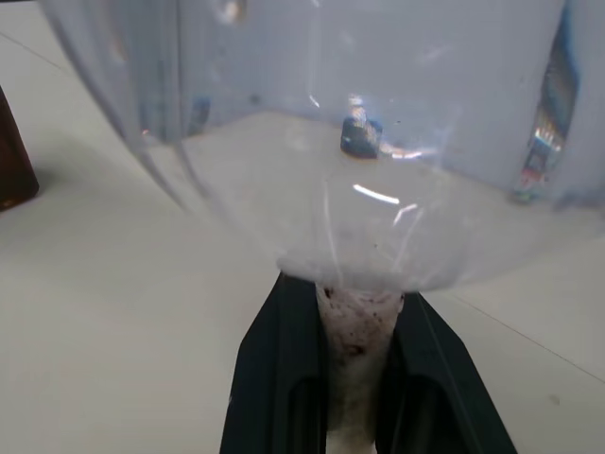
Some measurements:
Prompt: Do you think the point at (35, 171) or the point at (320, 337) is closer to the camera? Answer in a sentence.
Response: Of the point at (320, 337) and the point at (35, 171), the one nearer the lens is the point at (320, 337).

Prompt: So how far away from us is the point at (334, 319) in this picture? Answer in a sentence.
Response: The point at (334, 319) lies at roughly 2.5 inches from the camera.

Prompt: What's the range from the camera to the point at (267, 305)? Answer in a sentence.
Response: The point at (267, 305) lies at roughly 2.8 inches from the camera.

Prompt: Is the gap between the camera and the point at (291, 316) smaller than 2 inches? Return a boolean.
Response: false

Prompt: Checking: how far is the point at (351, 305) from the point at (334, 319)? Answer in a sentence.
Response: distance from the point at (351, 305) to the point at (334, 319) is roughly 0.2 inches

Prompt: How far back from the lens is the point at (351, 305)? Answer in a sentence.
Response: Along the camera's viewing axis, the point at (351, 305) is 2.4 inches out.

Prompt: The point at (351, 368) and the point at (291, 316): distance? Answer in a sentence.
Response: Going straight from the point at (351, 368) to the point at (291, 316) covers 0.5 inches.

